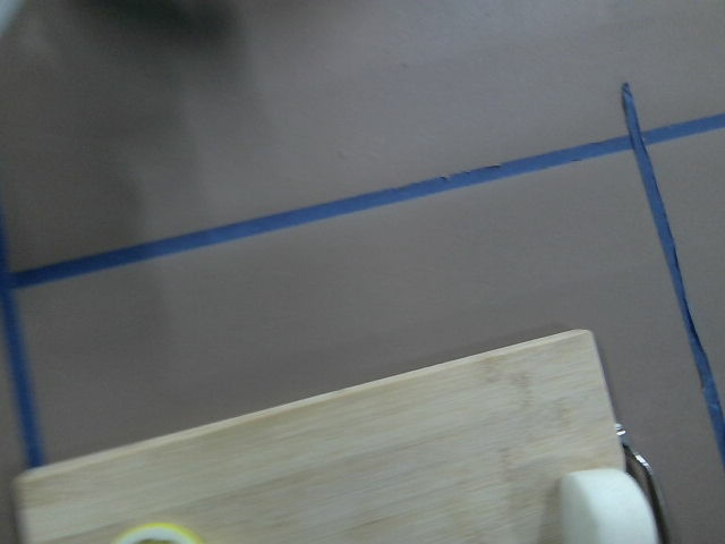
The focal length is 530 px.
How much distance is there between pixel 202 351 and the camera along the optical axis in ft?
1.02

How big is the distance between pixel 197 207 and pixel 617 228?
26.9 cm

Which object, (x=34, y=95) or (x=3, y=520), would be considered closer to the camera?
(x=3, y=520)

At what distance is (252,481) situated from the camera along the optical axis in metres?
0.29

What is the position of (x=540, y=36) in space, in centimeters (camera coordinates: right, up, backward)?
(12.0, 16.1, -35.5)

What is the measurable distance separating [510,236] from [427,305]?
71mm

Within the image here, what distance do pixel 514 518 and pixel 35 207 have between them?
0.33 m

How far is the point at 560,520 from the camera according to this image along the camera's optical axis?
0.30 m

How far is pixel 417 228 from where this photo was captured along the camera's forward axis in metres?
0.33

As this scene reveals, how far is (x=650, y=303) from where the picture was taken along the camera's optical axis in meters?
0.34

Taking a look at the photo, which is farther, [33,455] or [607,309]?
[607,309]

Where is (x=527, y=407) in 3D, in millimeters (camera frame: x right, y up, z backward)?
(97, -78, -311)

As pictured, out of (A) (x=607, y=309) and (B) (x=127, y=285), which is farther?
(A) (x=607, y=309)

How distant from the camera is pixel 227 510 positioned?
0.943ft

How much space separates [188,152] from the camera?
1.057ft

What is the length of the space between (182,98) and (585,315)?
0.943ft

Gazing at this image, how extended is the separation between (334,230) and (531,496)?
195 millimetres

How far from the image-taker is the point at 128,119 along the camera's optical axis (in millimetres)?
320

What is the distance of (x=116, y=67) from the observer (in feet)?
1.06

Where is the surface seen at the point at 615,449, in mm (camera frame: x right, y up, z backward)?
(150, -104, -313)

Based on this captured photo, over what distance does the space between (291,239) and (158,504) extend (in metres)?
0.17
